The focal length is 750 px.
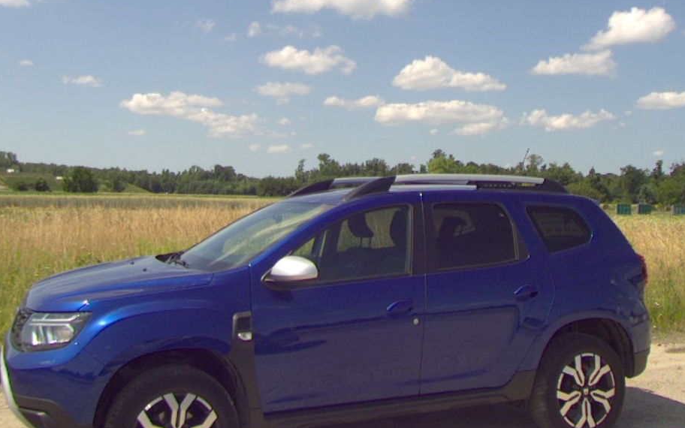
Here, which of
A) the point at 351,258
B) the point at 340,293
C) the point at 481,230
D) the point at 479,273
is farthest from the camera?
the point at 481,230

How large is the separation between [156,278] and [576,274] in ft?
8.70

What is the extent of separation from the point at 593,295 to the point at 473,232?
5.00ft

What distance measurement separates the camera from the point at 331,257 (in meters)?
5.70

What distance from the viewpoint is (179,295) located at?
3853 mm

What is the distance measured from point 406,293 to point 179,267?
1364mm

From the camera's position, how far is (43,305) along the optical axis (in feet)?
12.4

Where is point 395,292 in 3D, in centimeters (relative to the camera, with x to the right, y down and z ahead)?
(30, 43, 431)

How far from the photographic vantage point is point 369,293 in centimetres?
424

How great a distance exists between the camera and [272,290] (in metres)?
4.04

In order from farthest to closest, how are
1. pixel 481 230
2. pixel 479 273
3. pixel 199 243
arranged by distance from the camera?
pixel 481 230, pixel 199 243, pixel 479 273

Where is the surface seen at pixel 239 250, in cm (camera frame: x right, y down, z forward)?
(-59, 20, 420)

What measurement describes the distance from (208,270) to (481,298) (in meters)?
1.66

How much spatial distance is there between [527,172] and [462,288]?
1119 mm

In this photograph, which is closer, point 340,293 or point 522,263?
point 340,293

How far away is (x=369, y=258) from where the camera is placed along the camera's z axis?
5094mm

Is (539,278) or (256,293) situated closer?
(256,293)

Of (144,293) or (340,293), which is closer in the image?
(144,293)

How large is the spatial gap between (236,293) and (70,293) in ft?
2.80

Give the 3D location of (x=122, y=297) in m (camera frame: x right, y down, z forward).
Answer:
(-1.12, 0.41, 3.72)

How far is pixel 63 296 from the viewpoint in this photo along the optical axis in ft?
12.5

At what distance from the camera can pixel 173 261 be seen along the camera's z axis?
499 cm

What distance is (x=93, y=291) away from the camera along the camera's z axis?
12.4 ft
